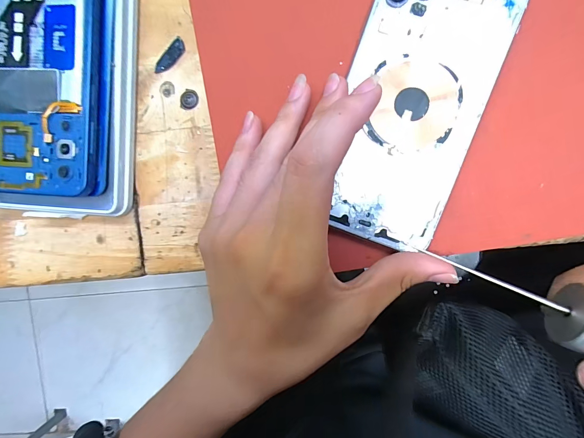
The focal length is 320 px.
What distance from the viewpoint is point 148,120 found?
8.03 inches

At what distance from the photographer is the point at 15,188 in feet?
0.664

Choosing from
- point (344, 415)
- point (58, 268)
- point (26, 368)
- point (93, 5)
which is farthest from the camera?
point (26, 368)

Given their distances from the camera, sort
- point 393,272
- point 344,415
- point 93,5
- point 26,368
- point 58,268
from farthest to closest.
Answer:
1. point 26,368
2. point 344,415
3. point 58,268
4. point 93,5
5. point 393,272

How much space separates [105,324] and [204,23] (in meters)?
1.161

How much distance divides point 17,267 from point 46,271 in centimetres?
2.2

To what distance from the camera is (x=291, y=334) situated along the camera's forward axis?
148 millimetres

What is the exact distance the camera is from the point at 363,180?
179 millimetres

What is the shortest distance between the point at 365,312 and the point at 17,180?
227mm

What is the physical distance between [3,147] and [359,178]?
223 mm

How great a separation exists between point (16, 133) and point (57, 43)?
0.203 ft

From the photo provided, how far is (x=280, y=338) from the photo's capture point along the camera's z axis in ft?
0.485

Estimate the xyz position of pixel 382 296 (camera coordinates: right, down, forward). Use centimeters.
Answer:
(4.7, 4.0, 16.5)

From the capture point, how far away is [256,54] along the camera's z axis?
20.1 cm

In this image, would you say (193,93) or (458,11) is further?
(193,93)

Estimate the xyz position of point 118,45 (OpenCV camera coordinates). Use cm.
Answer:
(-10.9, -10.9, 19.8)

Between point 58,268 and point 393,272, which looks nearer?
point 393,272

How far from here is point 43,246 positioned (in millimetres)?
215

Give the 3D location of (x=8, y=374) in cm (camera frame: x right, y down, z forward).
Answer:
(-96.2, 52.9, 107.3)

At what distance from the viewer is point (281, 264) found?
0.424 feet

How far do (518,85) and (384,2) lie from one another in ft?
0.285

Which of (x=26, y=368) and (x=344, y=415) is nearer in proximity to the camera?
(x=344, y=415)

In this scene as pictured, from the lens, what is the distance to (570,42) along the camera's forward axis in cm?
17.3
